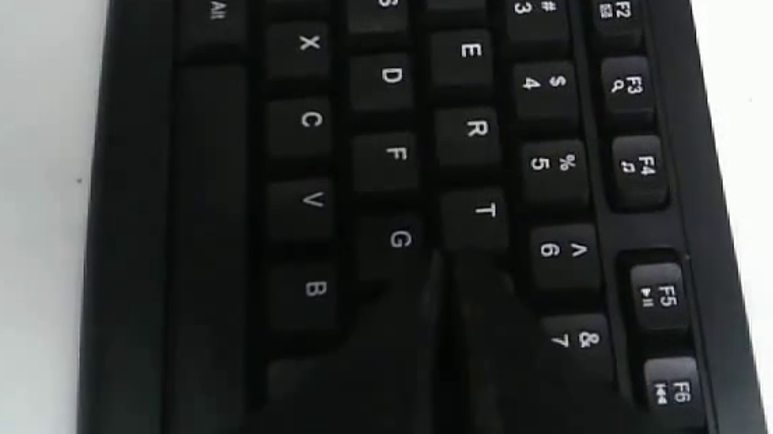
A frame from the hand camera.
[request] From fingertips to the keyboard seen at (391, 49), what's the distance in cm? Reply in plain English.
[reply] The distance separating the keyboard from the fingertips is 7.1 cm.
